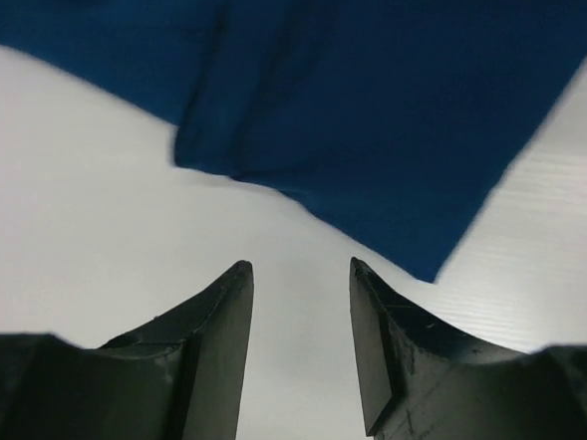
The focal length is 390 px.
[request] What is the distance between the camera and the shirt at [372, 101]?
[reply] Approx. 9.1 in
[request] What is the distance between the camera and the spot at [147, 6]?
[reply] Approx. 10.3 in
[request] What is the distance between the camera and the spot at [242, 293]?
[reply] Approx. 5.1 in
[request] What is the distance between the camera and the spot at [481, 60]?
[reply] Approx. 8.2 in
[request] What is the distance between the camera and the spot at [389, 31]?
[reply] Approx. 8.6 in
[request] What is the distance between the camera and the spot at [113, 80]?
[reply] Approx. 11.2 in
